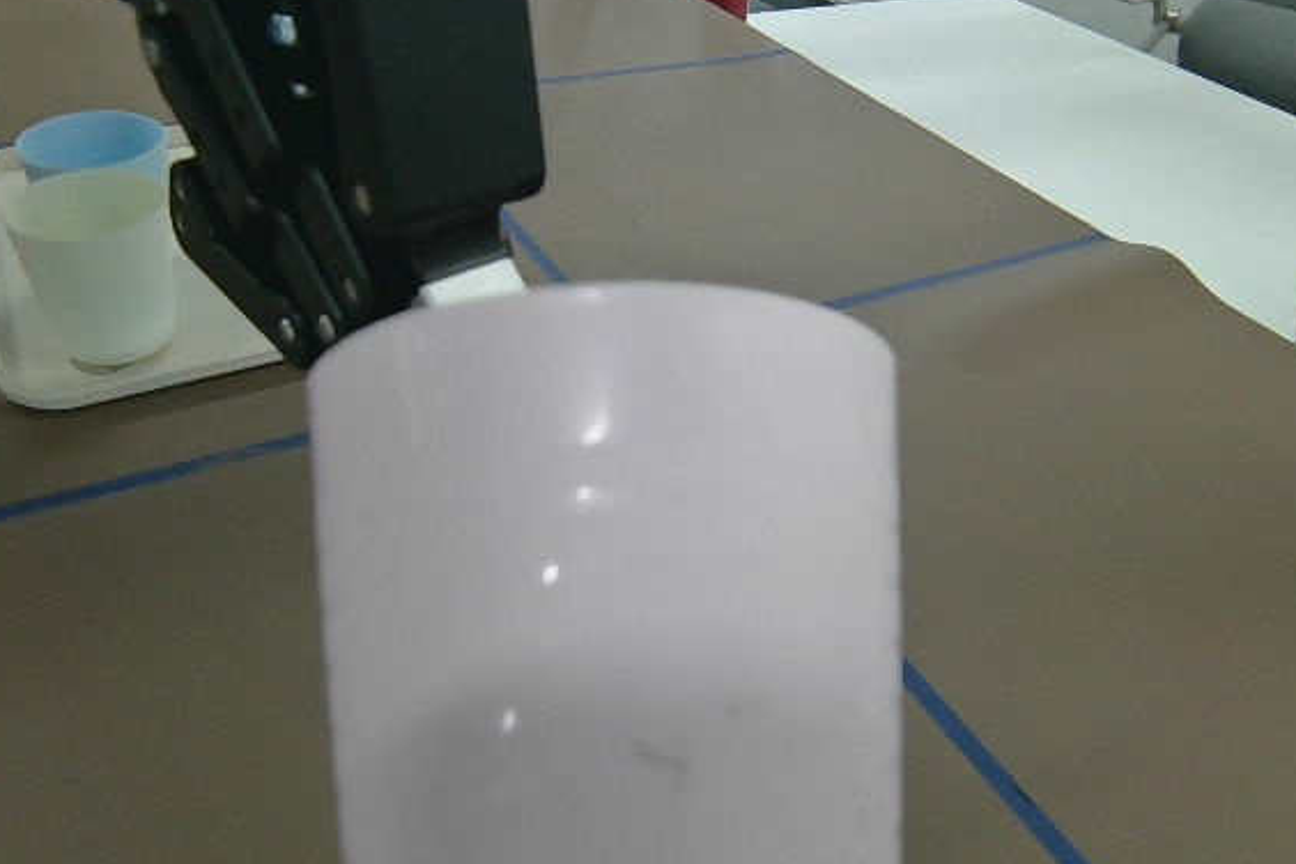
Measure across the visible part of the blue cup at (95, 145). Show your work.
Actual size: about 8.1 cm
Endpoints: (14, 144), (166, 147)
Size in pixels = sqrt((166 - 14)^2 + (147 - 144)^2) = 152 px
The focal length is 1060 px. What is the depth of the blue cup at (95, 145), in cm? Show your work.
Distance from the camera = focal length * actual size / size in pixels = 1060 * 8.1 / 152 = 56.5 cm
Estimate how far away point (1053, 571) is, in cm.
49.2
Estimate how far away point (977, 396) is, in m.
0.599
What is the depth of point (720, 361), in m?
0.116
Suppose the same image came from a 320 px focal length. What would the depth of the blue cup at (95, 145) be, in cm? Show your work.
Distance from the camera = focal length * actual size / size in pixels = 320 * 8.1 / 152 = 17.1 cm
